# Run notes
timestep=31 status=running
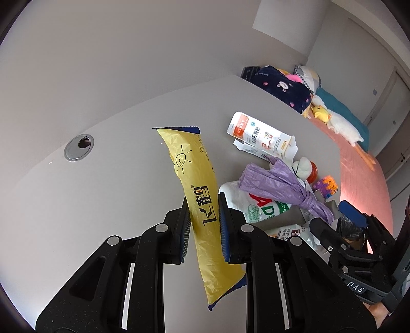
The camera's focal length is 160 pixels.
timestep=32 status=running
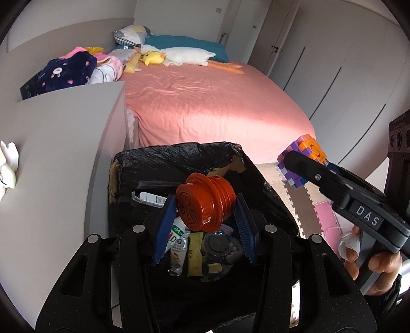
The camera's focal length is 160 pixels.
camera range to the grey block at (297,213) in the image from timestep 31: 0.224 meters
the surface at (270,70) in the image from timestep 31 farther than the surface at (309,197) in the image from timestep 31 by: 0.420 meters
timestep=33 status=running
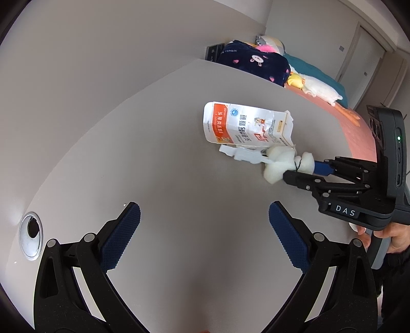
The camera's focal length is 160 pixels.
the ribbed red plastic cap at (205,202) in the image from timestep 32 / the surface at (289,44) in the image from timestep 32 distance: 2.921 meters
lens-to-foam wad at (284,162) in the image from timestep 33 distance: 0.177 meters
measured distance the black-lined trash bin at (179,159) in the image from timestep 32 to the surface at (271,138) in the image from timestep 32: 0.881 meters
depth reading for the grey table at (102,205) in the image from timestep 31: 0.170 meters
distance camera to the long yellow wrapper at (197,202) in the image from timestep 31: 0.096 meters
